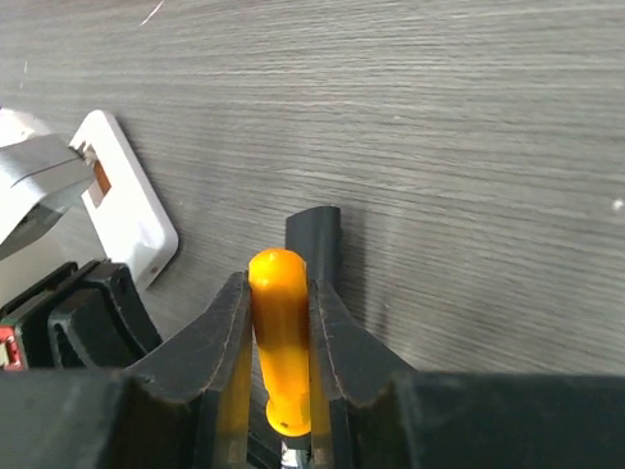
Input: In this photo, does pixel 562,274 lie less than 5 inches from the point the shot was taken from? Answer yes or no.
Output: No
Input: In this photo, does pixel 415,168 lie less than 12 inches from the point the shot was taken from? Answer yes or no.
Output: Yes
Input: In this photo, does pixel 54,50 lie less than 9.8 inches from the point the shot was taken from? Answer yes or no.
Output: No
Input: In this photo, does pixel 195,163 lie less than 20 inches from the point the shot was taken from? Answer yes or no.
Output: Yes
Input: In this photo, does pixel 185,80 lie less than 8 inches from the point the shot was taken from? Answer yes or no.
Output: No
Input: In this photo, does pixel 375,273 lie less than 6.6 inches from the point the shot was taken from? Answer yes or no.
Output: No
